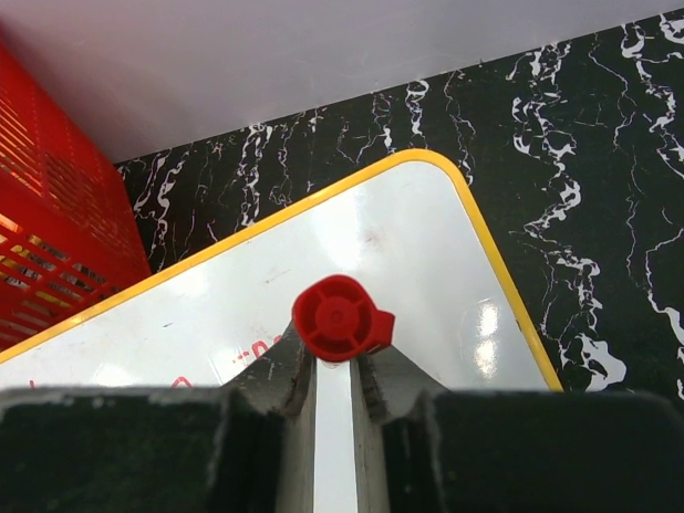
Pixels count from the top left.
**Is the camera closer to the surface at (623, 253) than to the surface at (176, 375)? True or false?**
False

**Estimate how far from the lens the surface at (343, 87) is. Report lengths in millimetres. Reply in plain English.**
It's about 537 mm away.

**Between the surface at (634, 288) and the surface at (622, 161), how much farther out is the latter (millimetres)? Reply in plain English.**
I'd say 54 mm.

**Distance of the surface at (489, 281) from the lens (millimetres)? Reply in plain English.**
207 mm from the camera.

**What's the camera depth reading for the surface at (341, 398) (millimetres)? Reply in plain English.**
Depth: 221 mm.

